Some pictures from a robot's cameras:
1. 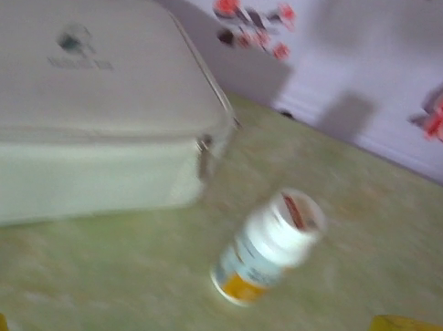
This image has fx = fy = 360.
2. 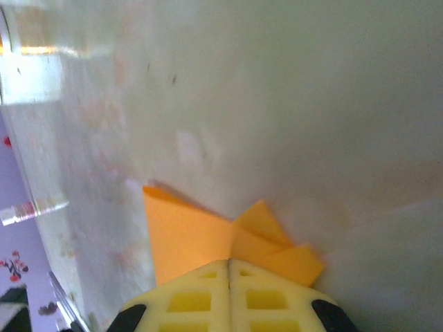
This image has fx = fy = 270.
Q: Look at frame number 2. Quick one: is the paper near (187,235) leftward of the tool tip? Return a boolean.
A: true
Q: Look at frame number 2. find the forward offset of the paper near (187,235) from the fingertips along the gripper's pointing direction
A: About 0.02 m, forward only.
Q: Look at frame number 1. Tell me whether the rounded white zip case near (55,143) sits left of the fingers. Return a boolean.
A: true
